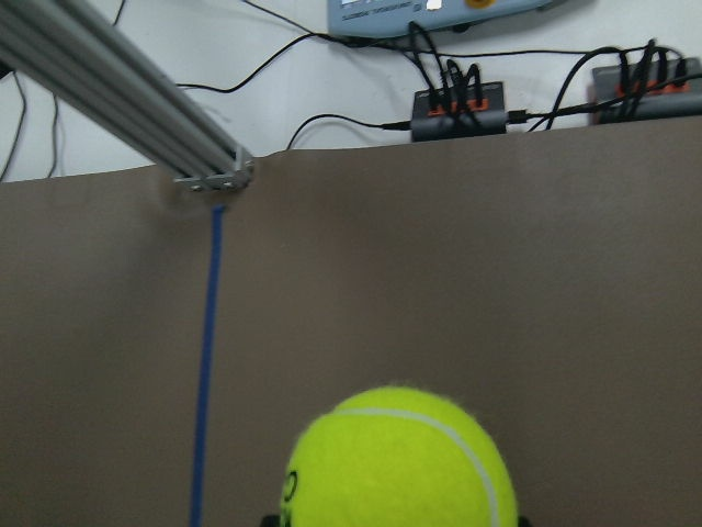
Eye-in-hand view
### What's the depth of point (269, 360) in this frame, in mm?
Approximately 411 mm.

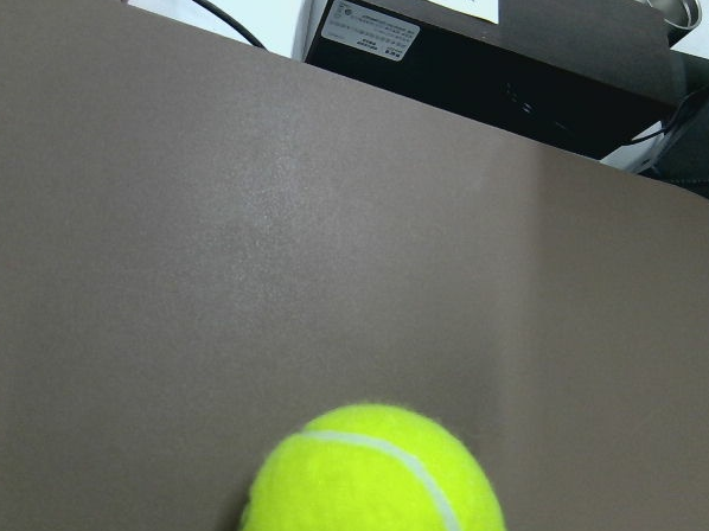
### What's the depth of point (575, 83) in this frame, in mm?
Approximately 336 mm.

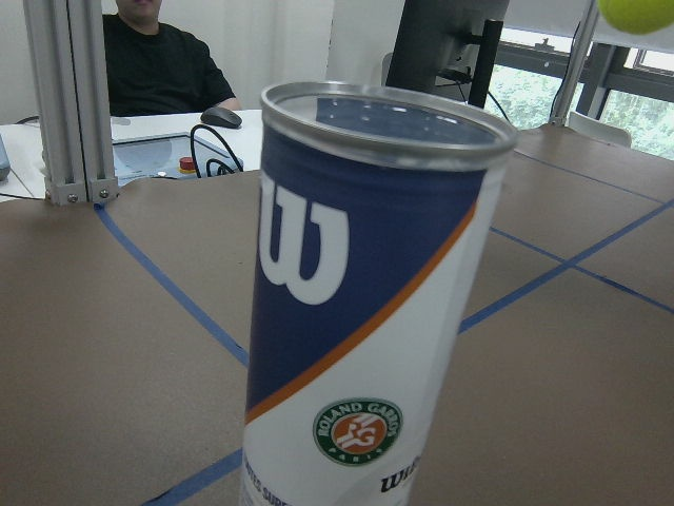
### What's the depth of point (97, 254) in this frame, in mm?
Approximately 441 mm.

